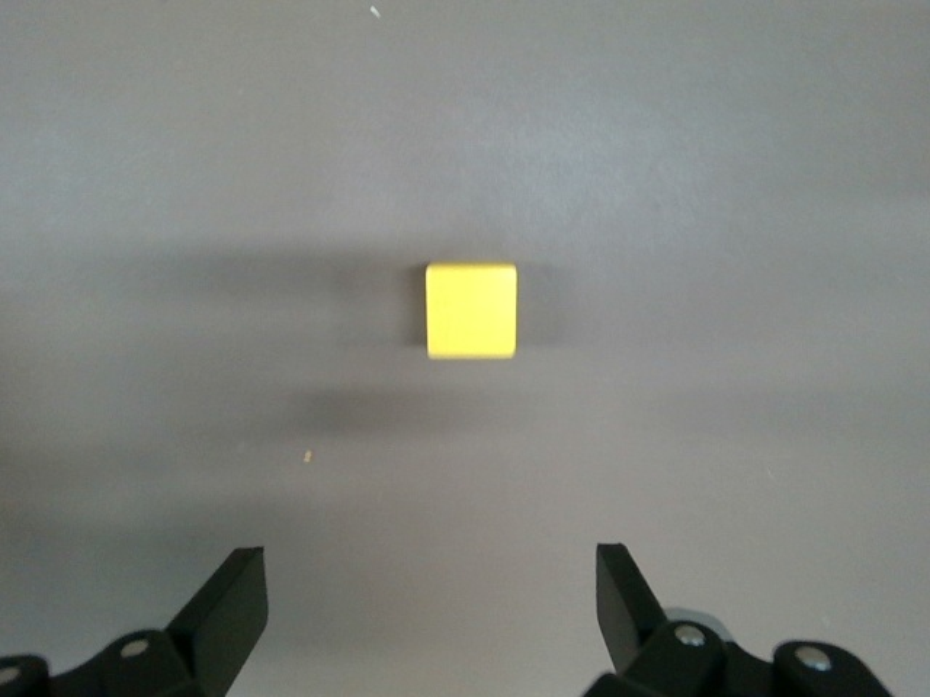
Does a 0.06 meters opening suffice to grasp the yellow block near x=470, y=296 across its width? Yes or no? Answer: Yes
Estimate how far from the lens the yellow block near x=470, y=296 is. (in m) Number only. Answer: 0.303
